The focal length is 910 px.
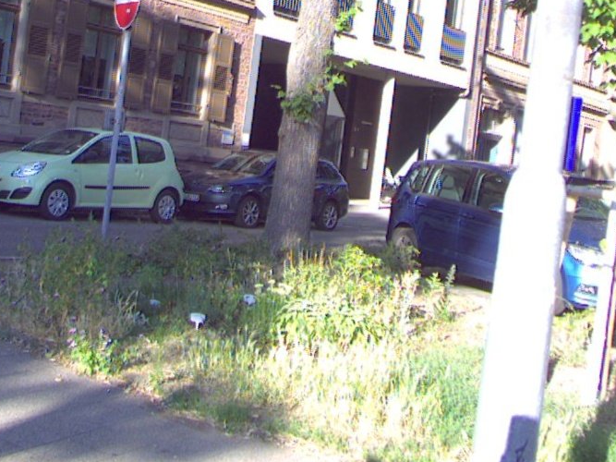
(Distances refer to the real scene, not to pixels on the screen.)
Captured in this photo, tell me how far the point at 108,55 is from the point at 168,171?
5.36 metres

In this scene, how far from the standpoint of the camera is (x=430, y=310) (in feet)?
29.2

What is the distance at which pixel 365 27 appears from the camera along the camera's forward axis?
2583cm

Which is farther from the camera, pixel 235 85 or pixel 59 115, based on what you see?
pixel 235 85

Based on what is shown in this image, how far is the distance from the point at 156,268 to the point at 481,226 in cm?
459

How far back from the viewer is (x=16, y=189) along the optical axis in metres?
13.3

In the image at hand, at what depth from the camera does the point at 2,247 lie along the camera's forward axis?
10.3 m

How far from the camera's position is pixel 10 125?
1706 cm

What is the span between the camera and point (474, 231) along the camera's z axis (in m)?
11.6

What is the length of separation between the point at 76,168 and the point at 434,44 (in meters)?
17.6

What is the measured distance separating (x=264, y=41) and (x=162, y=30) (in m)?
4.06

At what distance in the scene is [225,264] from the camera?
880 cm

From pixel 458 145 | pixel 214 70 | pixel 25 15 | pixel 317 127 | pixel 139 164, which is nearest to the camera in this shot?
pixel 317 127

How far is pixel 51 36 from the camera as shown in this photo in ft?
56.9

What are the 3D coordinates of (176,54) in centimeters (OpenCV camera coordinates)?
(-298, -385, 2017)

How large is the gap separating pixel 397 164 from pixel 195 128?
12771mm

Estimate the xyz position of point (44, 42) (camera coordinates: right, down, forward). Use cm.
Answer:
(-519, -357, 1725)

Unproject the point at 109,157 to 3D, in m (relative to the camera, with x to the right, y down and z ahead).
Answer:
(-3.60, -1.26, 16.13)

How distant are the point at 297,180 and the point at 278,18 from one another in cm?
1342

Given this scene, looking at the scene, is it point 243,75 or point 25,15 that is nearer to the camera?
point 25,15

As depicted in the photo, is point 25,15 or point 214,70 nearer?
point 25,15

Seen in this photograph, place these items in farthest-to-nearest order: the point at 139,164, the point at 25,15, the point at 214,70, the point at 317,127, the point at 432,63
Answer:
1. the point at 432,63
2. the point at 214,70
3. the point at 25,15
4. the point at 139,164
5. the point at 317,127

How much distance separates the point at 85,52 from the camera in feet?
62.5
